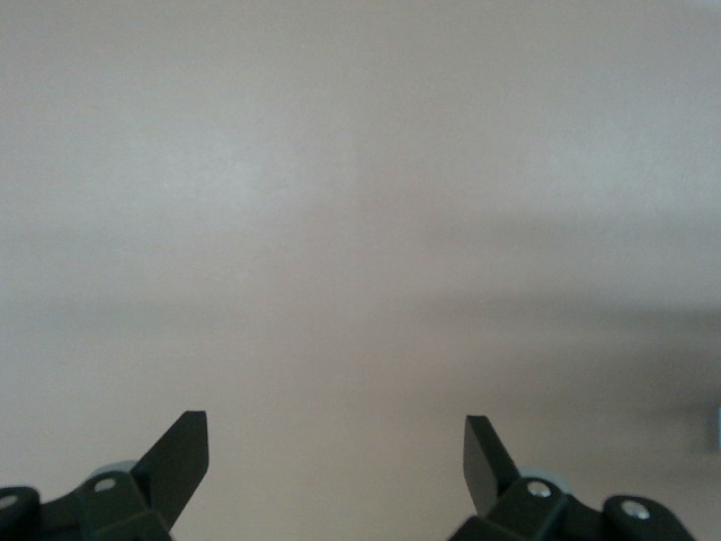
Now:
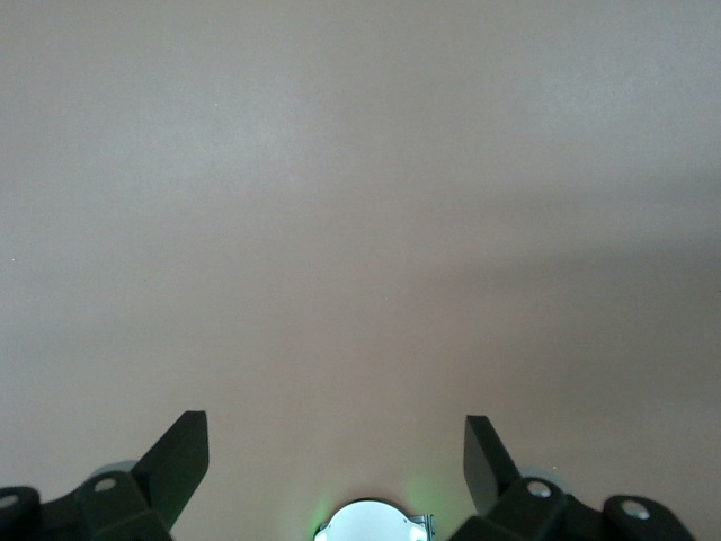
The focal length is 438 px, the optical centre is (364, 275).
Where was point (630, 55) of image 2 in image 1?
[625, 194]
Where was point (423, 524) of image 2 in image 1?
out of view
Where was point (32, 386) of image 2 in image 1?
out of view
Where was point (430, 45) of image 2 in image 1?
[410, 154]
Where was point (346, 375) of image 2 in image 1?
[277, 498]
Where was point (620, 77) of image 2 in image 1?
[613, 214]
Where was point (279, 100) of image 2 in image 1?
[237, 190]
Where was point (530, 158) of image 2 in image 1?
[507, 287]
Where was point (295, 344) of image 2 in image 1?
[224, 456]
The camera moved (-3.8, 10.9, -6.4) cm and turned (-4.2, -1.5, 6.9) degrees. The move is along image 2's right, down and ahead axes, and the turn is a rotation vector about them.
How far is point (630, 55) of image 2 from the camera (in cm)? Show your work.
In image 1: (625, 194)
Lens distortion: small
Corrected for the turn = (625, 194) rotated by (4.2, 1.5, -6.9) degrees = (632, 126)
Shift in y = 126 - 55 = 71 px
Pixels from centre = 126 - 275 = -149 px
Depth = (focal length * move down - pixels from centre * move ahead) / shift = (438 * 10.9 - (-149) * (-6.4)) / 71 = (4774.2 - 953.6) / 71 = 3820.6 / 71 = 53.8 cm
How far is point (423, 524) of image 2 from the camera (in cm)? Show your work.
In image 1: out of view, so can't triangulate
Estimated depth ~ 71.1 cm
